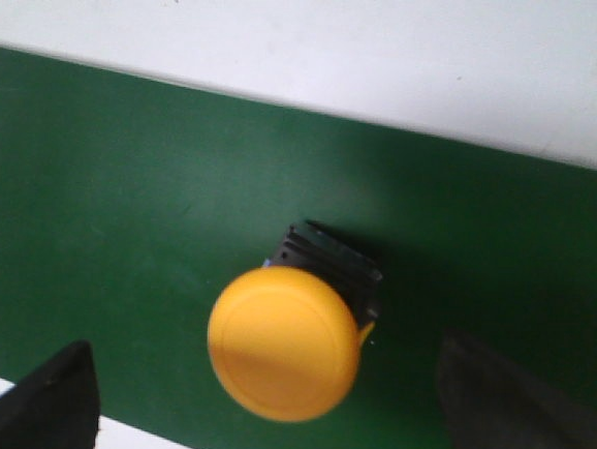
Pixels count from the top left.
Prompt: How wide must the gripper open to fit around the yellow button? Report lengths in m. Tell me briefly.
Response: Maybe 0.039 meters.

